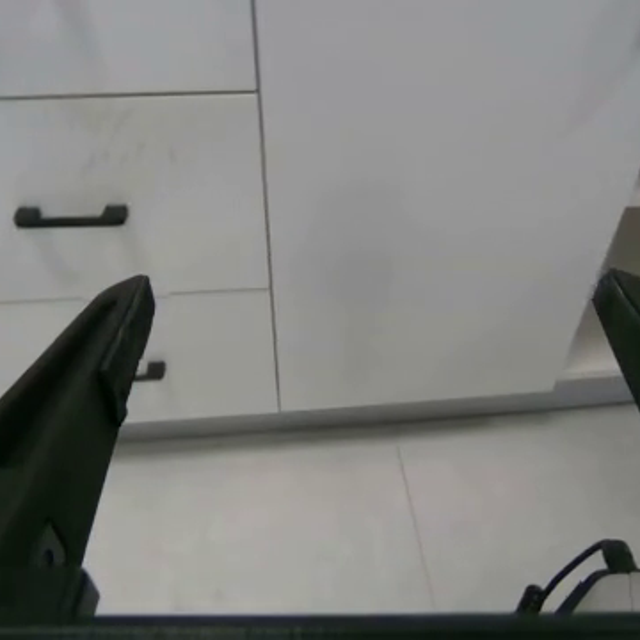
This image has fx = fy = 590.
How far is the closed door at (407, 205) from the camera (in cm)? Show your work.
Physical size ≈ 36.4 cm
Edges: (269, 205), (624, 205)
Apparent size = 624 - 269 = 355 px
Distance from the camera = focal length × physical size / apparent size = 590 × 36.4 / 355 = 60.5 cm
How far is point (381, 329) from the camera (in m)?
0.684
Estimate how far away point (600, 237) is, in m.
0.631
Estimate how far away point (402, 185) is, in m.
0.568
